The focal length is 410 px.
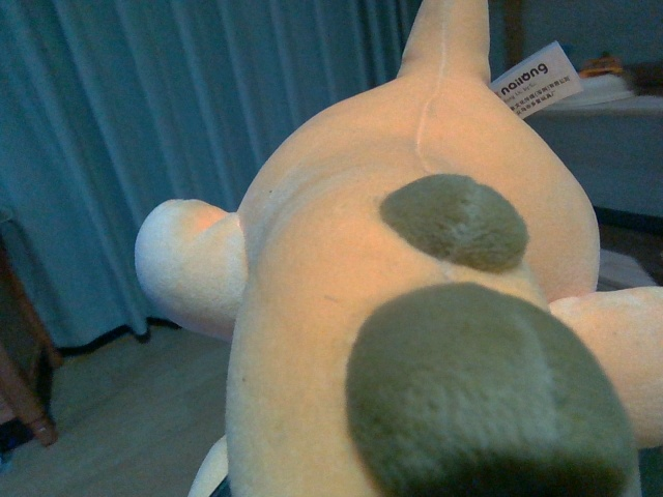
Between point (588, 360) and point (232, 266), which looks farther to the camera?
point (232, 266)

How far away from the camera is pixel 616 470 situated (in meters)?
0.05

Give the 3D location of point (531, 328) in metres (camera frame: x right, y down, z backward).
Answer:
(0.031, 0.012, -0.064)

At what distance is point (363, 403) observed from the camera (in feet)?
0.21

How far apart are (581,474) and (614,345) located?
0.05 metres

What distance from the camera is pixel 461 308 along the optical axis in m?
0.07

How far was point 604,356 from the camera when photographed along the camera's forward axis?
0.302ft

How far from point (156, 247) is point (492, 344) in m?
0.10

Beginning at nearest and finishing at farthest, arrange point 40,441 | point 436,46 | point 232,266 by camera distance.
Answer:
point 232,266
point 436,46
point 40,441

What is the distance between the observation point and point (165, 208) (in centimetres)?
13.9

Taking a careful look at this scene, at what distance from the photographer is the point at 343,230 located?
74 mm

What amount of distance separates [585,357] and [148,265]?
0.379ft

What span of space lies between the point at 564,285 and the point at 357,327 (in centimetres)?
7.7

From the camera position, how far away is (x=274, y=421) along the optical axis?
7.1cm

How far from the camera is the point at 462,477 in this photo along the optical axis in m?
0.05

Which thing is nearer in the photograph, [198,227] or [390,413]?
[390,413]

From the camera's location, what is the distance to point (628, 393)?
0.09m

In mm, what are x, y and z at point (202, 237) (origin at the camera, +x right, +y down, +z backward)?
(-39, -5, -125)

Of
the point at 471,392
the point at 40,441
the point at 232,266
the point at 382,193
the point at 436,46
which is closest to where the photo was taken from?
the point at 471,392

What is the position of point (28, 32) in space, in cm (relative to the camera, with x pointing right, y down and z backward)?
(-74.1, -54.0, -100.0)

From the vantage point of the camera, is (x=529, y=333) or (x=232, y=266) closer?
(x=529, y=333)

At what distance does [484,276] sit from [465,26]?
130mm
